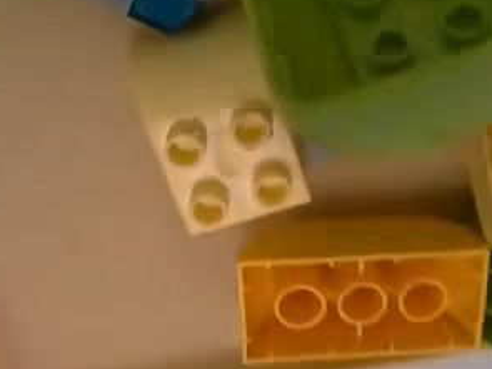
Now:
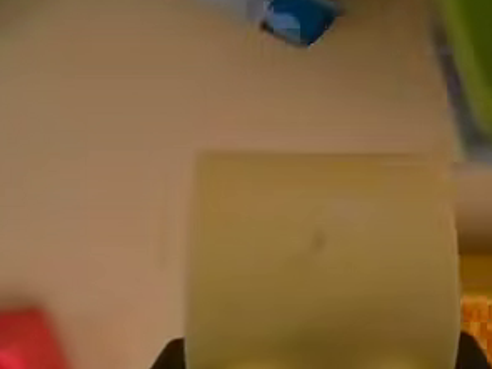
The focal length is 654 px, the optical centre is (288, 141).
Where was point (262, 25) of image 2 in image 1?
[131, 13]
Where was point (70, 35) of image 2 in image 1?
out of view
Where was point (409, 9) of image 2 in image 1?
out of view
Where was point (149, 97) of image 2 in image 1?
[30, 85]
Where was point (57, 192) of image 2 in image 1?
out of view
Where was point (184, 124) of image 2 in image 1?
[67, 110]
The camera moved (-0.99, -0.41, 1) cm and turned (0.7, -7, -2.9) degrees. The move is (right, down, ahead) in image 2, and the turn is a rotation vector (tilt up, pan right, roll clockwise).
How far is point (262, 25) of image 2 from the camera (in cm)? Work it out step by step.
Same point in image 1: (131, 13)
Lens distortion: small
With the camera's turn undone = (131, 13) rotated by (-0.7, 7, 2.9) degrees = (220, 18)
Parallax in x = 220 - 262 = -42 px
Pixels from centre = 220 - 288 = -68 px
Depth = (focal length * move right - pixels from centre * move ahead) / parallax = (654 * (-0.99) - (-68) * 1) / (-42) = (-647.46 - (-68)) / (-42) = -579.46 / (-42) = 13.8 cm
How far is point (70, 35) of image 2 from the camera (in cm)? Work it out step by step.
Same point in image 1: out of view, so can't triangulate
Estimated depth ≈ 16.0 cm
